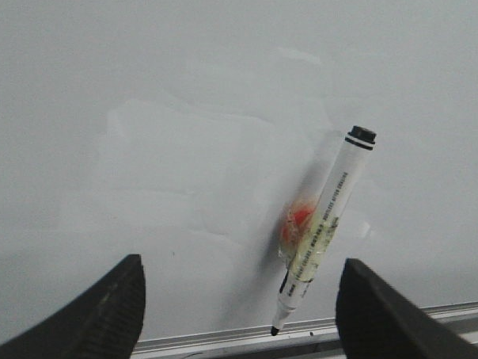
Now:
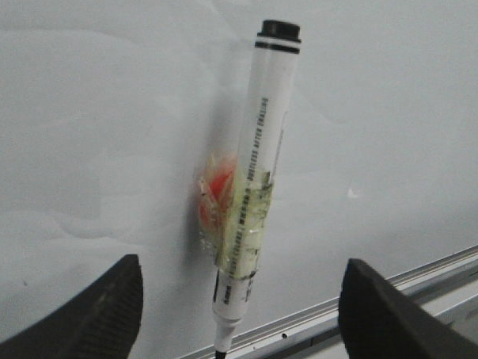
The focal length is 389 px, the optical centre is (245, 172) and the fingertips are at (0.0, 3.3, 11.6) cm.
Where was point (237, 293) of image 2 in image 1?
[298, 290]
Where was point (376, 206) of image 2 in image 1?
[398, 252]
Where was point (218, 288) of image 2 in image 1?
[286, 284]
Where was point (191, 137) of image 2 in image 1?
[290, 184]
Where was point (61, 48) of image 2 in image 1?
[234, 125]
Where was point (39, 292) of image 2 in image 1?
[182, 261]
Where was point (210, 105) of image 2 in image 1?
[306, 166]
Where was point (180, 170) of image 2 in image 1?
[276, 203]
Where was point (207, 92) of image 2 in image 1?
[307, 158]
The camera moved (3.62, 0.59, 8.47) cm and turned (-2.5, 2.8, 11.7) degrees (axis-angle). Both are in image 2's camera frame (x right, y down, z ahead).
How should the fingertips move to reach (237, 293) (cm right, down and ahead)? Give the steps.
Same point in image 1: (298, 290)
Lens distortion: small
With the camera's turn undone = (298, 290) rotated by (2.5, -2.8, -11.7) degrees = (299, 260)
Shift in x = 299 - 237 = 62 px
Pixels from centre = 299 - 245 = 54 px
Depth = (focal length · move right - pixels from centre · move ahead) / shift = (389 · 3.62 - 54 · 8.47) / 62 = (1408.18 - 457.38) / 62 = 950.8 / 62 = 15.3 cm
Right of the camera = (x - centre x) · depth / focal length = (237 - 245) · 15.3 / 389 = -0.3 cm
Down from the camera = (y - centre y) · depth / focal length = (293 - 172) · 15.3 / 389 = 4.8 cm
Offset = (right, down, depth) - fingertips = (-0.3, 4.8, 15.3) - (0.0, 3.3, 11.6) = (-0.3, 1.5, 3.7) cm
Would the fingertips close on that exact spot? no
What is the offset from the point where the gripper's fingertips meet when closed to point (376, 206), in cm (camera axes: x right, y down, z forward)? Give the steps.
Same point in image 1: (398, 252)
Lens distortion: small, but the parallax is too slight for a reliable depth
Estimated depth ≈ 22.4 cm
Right of the camera = (x - centre x) · depth / focal length = (376 - 245) · 22.4 / 389 = 7.5 cm
Down from the camera = (y - centre y) · depth / focal length = (206 - 172) · 22.4 / 389 = 2.0 cm
Offset = (right, down, depth) - fingertips = (7.5, 2.0, 22.4) - (0.0, 3.3, 11.6) = (7.5, -1.3, 10.8) cm
Would the fingertips close on that exact spot? no
